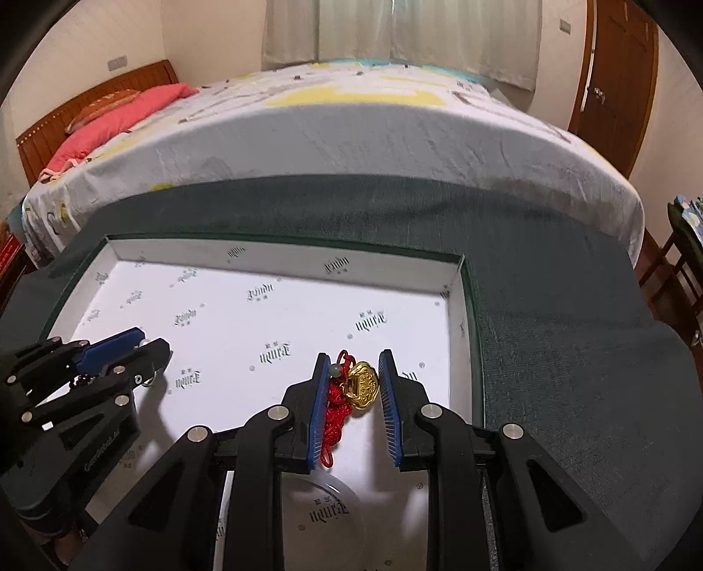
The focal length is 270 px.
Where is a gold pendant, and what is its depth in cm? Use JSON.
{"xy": [360, 387], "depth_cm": 11.9}
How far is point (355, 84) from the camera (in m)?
0.413
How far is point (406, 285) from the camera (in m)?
0.168
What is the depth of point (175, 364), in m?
0.138
